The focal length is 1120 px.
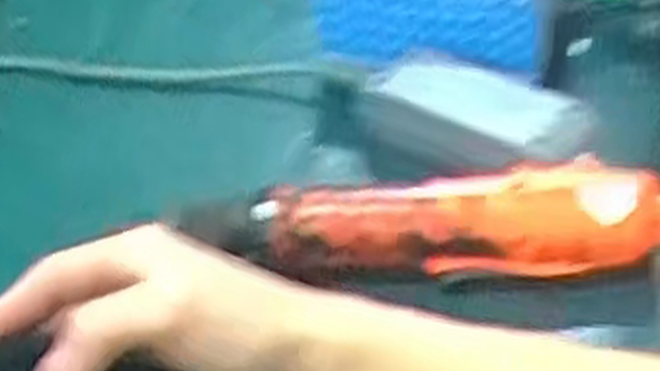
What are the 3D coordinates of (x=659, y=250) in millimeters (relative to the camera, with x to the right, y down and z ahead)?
(150, 30, 516)

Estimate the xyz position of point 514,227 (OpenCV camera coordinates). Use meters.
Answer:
(0.084, 0.019, 0.513)

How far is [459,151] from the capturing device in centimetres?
58.1

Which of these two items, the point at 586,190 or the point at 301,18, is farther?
the point at 301,18

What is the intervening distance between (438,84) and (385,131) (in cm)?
3.9

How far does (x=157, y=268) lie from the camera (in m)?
0.44

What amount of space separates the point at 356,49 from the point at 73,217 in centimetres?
18.7

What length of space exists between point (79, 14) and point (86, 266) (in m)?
0.41

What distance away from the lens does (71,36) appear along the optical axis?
81.9 cm

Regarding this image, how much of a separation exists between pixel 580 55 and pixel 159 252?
30.9 cm

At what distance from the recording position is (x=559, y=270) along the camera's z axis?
517 millimetres

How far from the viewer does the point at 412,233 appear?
51.9 centimetres

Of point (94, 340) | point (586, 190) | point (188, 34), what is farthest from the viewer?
point (188, 34)

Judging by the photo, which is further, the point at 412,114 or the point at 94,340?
the point at 412,114

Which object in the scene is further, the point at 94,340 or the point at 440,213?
the point at 440,213

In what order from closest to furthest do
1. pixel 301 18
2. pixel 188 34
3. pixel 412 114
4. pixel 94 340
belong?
pixel 94 340 < pixel 412 114 < pixel 301 18 < pixel 188 34

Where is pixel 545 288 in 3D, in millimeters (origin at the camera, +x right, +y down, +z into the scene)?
(99, 47, 517)

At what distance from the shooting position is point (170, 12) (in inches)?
29.74

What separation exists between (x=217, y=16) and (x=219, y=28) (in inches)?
0.46

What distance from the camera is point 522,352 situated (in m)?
0.41

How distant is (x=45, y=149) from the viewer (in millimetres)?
648

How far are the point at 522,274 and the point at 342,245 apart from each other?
84 mm

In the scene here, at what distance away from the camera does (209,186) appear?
2.055 ft
